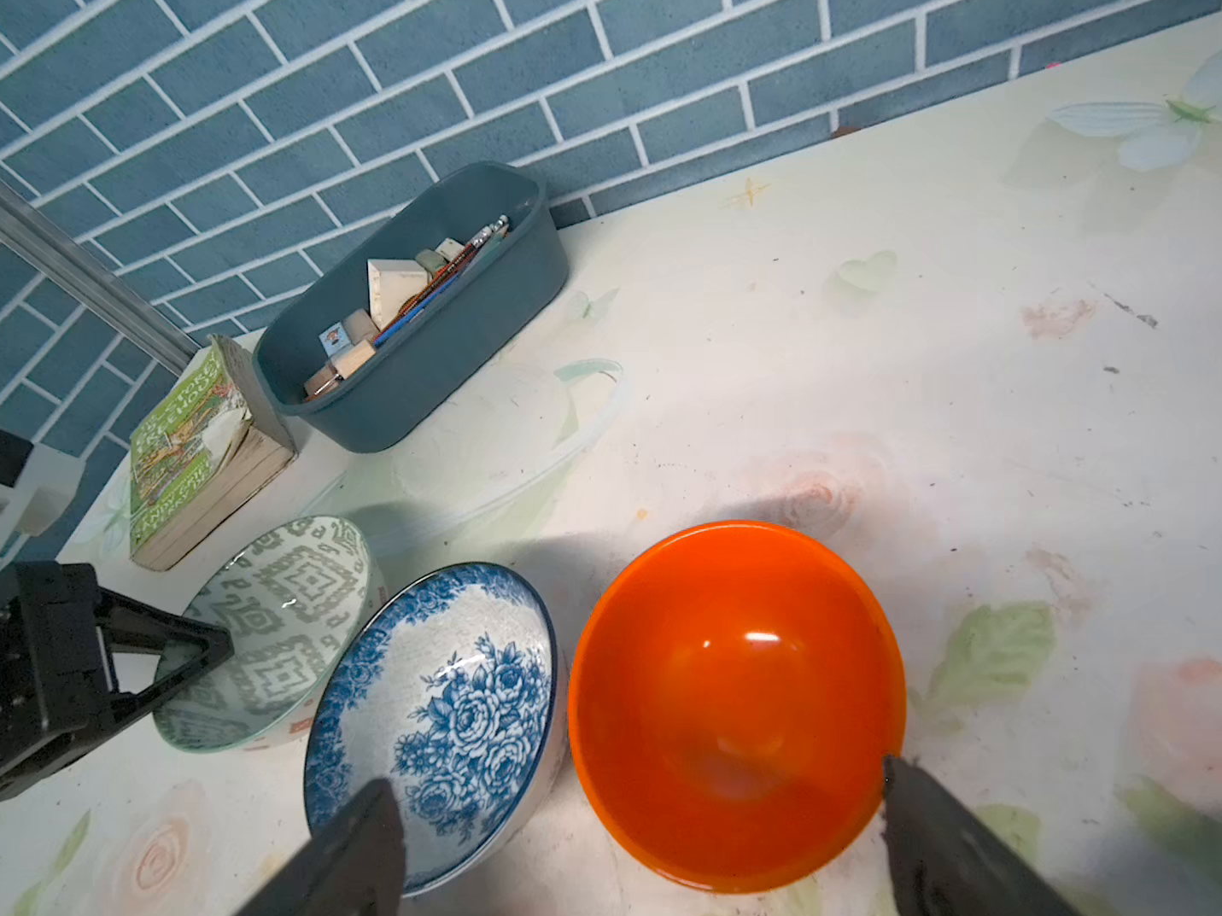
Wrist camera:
Input: For a two-finger grasp, how wide is the plain orange bowl at column 733, row 699? Round it. Spell it out.
Output: Eleven centimetres
Input: Who is nearer to the camera, the plain orange bowl at column 733, row 699 or the blue-white floral bowl at column 441, row 716?
Output: The plain orange bowl
